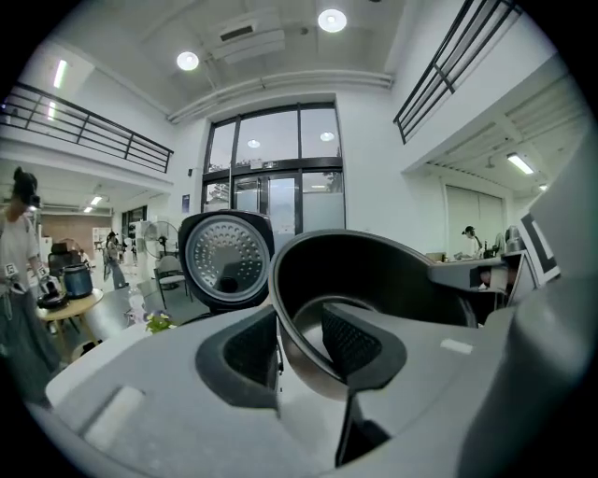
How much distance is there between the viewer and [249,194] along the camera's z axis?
3.047 meters

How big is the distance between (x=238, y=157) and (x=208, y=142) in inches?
49.01

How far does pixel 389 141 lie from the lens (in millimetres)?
2306

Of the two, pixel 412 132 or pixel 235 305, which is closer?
pixel 235 305

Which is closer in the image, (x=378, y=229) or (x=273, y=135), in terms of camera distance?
(x=378, y=229)

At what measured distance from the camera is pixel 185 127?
2.904 meters

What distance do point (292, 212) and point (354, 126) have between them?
230.6 centimetres

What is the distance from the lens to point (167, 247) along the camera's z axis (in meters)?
2.784

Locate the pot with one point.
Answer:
[374, 272]

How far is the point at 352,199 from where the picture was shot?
98.66 inches

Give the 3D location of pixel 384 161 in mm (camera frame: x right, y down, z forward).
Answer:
(1732, -1502, 2355)

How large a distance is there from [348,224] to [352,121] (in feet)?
7.408

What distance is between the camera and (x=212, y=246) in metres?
0.330

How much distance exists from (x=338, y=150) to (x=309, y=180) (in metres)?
0.958

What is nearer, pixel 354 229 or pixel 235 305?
pixel 235 305

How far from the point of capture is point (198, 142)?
2871 millimetres

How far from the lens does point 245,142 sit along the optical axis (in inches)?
119.43

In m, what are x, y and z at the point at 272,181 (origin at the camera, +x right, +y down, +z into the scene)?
(-0.559, -1.233, 2.976)
